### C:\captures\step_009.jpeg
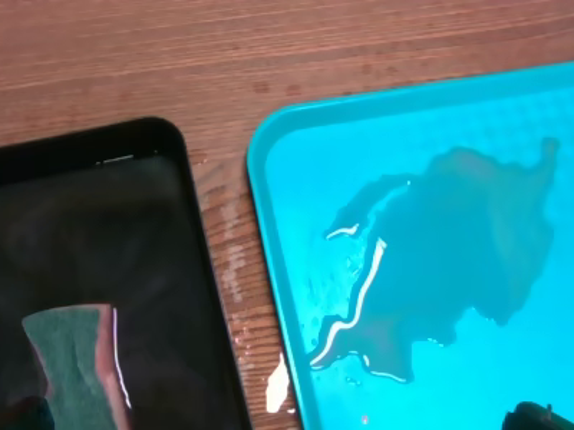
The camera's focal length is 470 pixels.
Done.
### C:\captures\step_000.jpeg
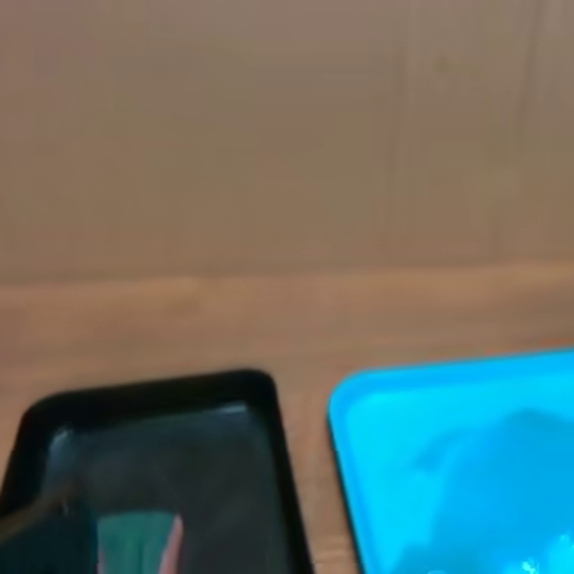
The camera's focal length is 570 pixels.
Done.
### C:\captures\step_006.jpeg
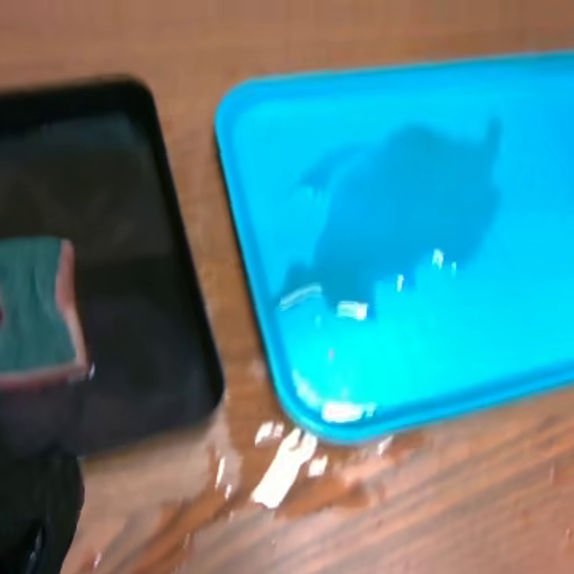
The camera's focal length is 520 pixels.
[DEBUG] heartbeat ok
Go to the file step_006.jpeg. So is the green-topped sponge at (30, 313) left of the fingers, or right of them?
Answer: left
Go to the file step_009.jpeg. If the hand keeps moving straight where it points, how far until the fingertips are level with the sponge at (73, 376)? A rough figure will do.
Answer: about 16cm
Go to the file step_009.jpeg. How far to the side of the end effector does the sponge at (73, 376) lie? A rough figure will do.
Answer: left: 13cm
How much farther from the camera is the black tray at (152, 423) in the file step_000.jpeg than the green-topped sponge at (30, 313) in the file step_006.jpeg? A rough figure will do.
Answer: 15cm
